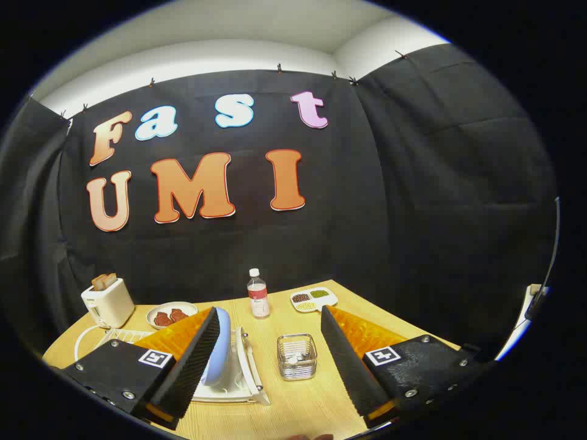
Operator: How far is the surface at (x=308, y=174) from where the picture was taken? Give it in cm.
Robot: 87.9
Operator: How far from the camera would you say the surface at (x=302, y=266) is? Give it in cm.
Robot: 88.0
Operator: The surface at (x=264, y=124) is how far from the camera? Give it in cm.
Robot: 81.8
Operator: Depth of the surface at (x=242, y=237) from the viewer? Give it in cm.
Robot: 80.3
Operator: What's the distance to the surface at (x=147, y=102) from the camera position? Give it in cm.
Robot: 63.1
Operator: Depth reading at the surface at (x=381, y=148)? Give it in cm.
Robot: 90.1
